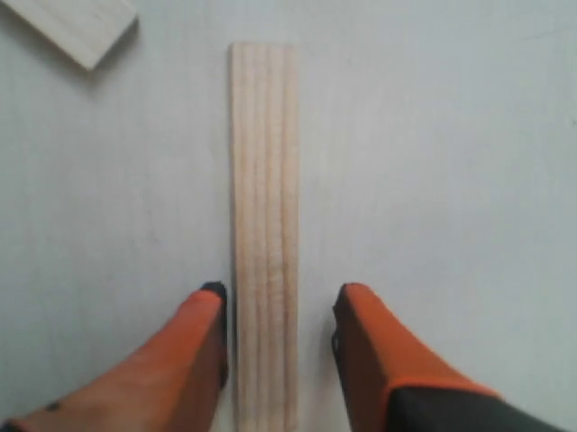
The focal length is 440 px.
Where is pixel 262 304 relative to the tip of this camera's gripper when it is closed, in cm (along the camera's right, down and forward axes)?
(-0.6, -0.2, 0.3)

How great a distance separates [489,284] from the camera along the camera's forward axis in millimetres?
159

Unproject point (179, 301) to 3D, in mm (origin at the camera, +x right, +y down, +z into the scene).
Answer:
(-30, 29, 125)

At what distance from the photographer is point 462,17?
141 mm

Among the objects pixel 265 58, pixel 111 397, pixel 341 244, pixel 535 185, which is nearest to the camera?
pixel 111 397

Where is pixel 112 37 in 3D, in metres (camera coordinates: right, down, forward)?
(-0.042, -0.038, 0.107)

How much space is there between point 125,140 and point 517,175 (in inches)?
5.07

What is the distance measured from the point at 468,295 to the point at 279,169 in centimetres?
8.5

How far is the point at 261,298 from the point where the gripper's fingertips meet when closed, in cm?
0.8

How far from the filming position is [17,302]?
0.368ft

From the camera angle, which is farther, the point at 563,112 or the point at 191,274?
the point at 563,112

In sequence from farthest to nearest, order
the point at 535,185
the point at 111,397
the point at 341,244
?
the point at 535,185, the point at 341,244, the point at 111,397

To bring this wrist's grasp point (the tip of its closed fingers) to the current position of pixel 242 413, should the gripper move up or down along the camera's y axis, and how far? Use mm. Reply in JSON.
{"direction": "down", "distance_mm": 29}

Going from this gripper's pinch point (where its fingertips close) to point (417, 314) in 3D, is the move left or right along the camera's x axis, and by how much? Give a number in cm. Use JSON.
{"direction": "right", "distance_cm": 4.5}

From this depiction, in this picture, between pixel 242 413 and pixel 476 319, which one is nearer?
pixel 242 413

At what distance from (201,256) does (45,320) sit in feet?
0.14

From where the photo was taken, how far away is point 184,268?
0.407 ft

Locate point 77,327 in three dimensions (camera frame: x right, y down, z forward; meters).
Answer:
(-0.055, 0.034, 0.117)

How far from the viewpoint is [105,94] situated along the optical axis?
111 mm

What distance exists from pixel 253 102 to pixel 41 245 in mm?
65

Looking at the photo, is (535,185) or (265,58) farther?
(535,185)

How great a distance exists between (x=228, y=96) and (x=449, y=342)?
4.44 inches

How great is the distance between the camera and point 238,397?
0.13 metres

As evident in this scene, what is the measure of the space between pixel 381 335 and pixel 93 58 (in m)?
0.09

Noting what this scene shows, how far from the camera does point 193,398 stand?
0.261ft

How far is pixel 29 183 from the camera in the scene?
109 mm

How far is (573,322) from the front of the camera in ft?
0.57
